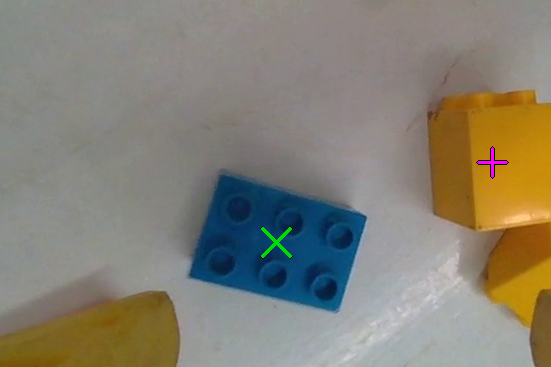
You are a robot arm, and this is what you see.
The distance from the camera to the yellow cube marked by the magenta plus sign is 0.160 m.
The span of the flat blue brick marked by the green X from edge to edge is 0.031 m.
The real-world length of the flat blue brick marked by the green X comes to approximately 0.047 m.
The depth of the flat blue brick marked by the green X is 0.155 m.
